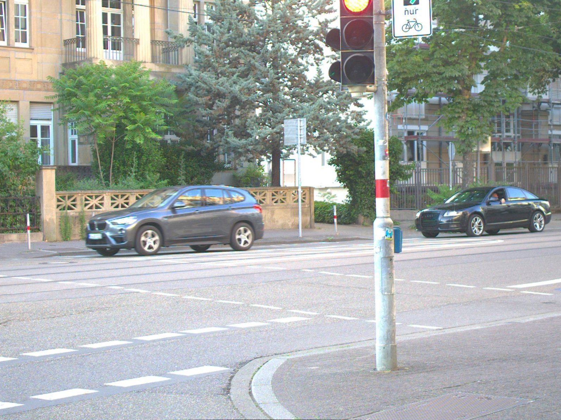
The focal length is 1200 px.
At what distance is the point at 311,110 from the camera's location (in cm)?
3848

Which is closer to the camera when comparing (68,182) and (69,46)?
(68,182)

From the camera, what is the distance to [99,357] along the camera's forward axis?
10.9 m

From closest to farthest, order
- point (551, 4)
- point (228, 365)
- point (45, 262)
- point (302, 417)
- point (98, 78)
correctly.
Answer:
point (302, 417) < point (228, 365) < point (45, 262) < point (98, 78) < point (551, 4)

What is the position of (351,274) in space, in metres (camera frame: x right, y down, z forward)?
(1.18, 1.08, 20.16)

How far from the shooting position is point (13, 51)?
38.9 metres

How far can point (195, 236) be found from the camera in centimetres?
2724

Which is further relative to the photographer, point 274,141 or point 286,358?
point 274,141

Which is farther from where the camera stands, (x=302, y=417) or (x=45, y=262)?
(x=45, y=262)

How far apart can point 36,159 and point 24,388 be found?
2445 cm

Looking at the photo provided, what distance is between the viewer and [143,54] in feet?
140

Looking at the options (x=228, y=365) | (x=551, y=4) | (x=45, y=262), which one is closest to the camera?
(x=228, y=365)

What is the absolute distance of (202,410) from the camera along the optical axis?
27.8ft

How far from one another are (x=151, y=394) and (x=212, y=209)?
18336 millimetres

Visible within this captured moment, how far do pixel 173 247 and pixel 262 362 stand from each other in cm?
1603

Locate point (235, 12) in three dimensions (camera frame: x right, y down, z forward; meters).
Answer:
(-1.47, -6.45, 39.39)

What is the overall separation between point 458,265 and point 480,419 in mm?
14565

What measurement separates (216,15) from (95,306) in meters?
31.0

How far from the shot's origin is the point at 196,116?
3905cm

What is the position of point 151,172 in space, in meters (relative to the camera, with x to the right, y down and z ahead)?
(-3.95, -1.14, 36.82)

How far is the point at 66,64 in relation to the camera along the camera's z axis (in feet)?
133

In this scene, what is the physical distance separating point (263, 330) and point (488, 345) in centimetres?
266

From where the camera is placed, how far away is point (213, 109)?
1507 inches
